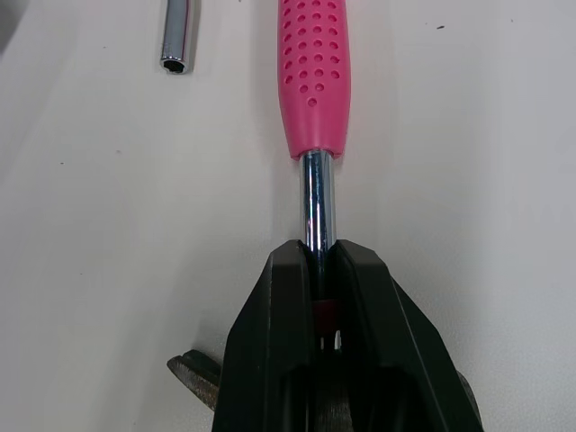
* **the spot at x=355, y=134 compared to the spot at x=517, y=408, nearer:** the spot at x=517, y=408
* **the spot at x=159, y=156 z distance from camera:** 115 mm
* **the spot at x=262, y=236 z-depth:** 104 mm
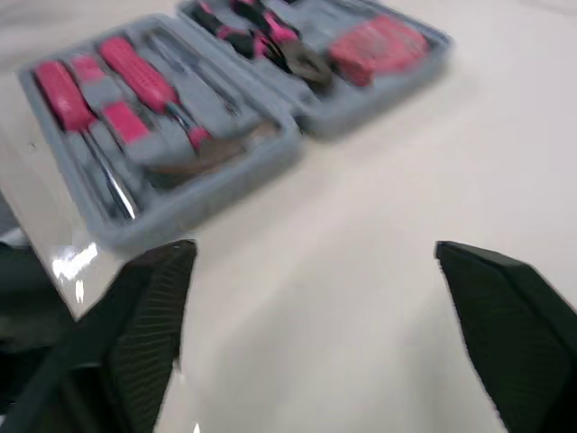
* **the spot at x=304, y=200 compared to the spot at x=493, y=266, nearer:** the spot at x=493, y=266
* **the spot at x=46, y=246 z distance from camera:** 188 mm
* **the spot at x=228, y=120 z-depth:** 218 mm
